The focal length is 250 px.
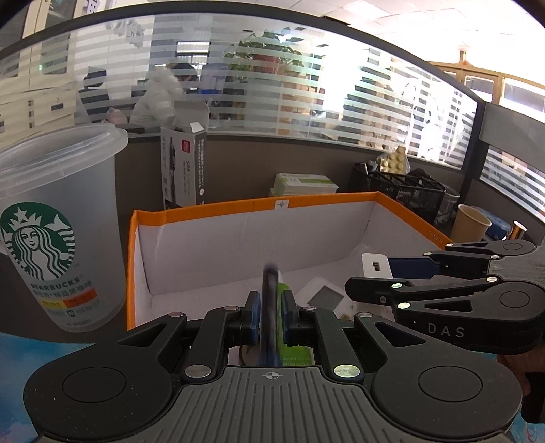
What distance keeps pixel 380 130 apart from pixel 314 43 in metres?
0.207

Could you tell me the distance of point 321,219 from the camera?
0.286 metres

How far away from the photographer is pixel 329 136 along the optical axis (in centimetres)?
41.5

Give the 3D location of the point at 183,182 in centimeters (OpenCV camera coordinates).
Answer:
(-12.5, -7.4, 33.2)

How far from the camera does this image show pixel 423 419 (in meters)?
0.038

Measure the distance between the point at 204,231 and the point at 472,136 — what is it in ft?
2.287

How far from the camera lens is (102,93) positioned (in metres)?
0.278

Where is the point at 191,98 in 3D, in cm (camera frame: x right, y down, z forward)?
(-12.2, -20.5, 32.8)

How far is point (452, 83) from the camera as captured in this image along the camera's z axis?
39.5cm

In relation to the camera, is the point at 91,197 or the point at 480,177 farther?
the point at 480,177

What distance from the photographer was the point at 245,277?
11.27 inches

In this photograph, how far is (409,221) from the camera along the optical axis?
27.1cm

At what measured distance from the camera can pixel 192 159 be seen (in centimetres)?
30.5

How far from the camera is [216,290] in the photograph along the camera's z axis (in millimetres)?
270

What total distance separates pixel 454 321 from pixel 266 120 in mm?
374

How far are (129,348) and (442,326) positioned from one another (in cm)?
12.9

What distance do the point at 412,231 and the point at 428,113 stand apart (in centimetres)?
34.9

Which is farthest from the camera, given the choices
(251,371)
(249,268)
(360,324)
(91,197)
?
(249,268)

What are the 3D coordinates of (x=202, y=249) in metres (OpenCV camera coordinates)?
(-0.069, 0.014, 0.241)

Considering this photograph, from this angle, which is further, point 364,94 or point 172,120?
point 364,94

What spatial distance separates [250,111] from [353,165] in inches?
8.31

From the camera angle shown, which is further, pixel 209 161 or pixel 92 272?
pixel 209 161

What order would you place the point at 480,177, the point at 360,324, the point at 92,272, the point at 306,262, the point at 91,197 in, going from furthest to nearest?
the point at 480,177 → the point at 306,262 → the point at 92,272 → the point at 91,197 → the point at 360,324
